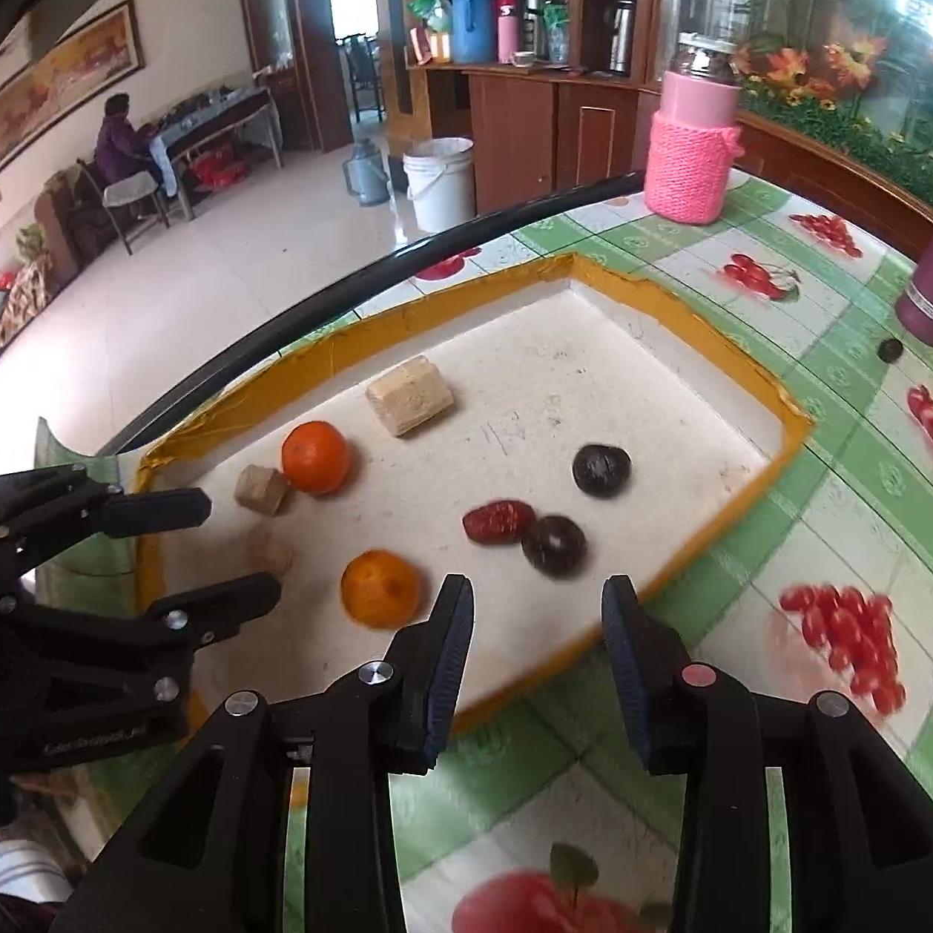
Q1. the dark fruit, width
[centimetres] Roughly is fine.
A1. 3 cm

Q2. Give the depth of the date relative to the camera. [centimetres] Roughly is fine.
A2. 19 cm

